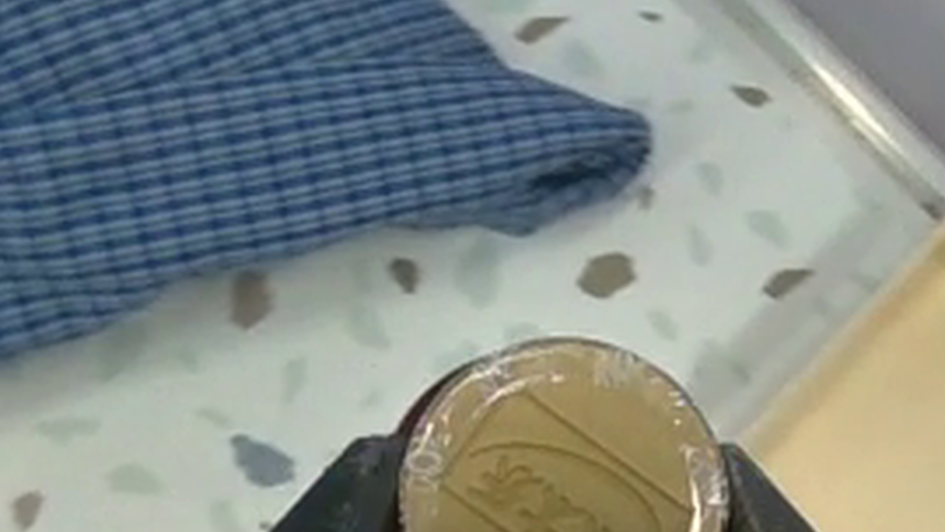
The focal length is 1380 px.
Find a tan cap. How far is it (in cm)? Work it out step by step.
Position in the image: (558, 498)
Edge pixels: (400, 504), (726, 504)
Size in pixels = 726 - 400 = 326 px
Physical size ~ 2.9 cm
Distance = focal length * physical size / size in pixels = 1380 * 2.9 / 326 = 12.3 cm
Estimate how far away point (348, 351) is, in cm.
43.1
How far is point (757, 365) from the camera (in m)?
0.44
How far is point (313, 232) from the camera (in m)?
0.38
